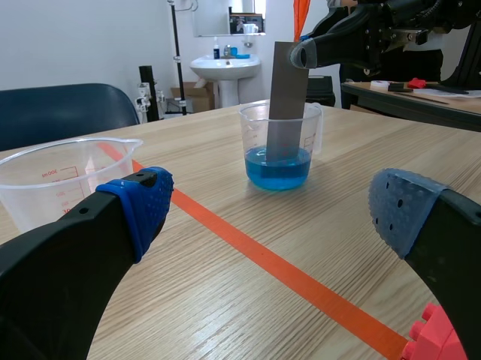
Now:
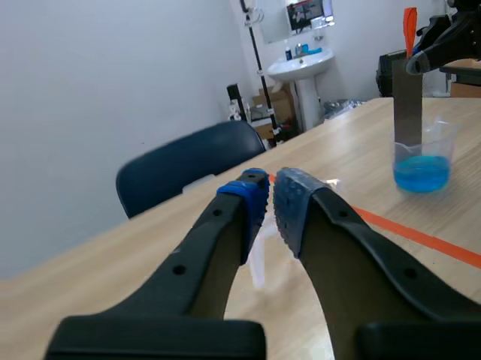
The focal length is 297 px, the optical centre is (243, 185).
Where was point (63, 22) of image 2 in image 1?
out of view
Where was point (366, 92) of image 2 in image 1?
hidden
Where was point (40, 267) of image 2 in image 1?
out of view
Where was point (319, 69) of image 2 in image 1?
[243, 73]
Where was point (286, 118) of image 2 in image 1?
hidden
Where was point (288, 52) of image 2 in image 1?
[217, 50]
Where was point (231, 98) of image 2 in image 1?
[143, 80]
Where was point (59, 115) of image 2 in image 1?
out of view
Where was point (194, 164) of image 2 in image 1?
[36, 127]
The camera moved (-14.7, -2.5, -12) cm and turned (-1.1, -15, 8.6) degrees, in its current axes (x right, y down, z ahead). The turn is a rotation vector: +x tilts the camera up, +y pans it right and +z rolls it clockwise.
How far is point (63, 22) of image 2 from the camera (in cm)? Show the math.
In image 1: out of view, so can't triangulate
Depth ≈ 157.0 cm
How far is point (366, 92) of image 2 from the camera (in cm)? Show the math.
In image 1: hidden, so can't triangulate
Depth ≈ 246.8 cm
